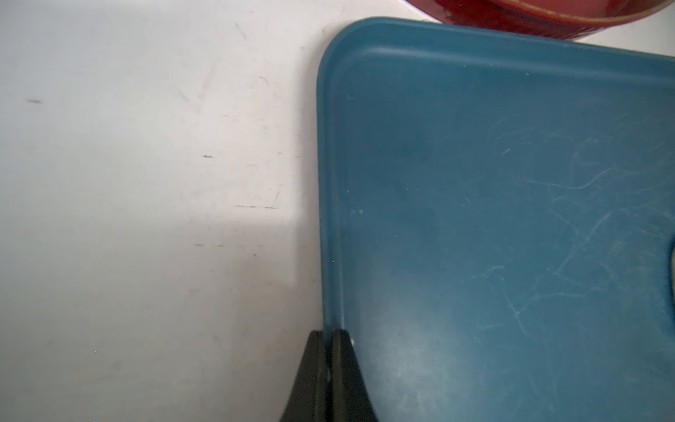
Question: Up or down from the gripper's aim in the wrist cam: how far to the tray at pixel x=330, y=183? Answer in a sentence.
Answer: The TCP, moving up or down in the tool frame to center on the tray at pixel x=330, y=183, needs to go 5.1 cm up.

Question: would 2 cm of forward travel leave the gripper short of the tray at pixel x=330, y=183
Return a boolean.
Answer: true

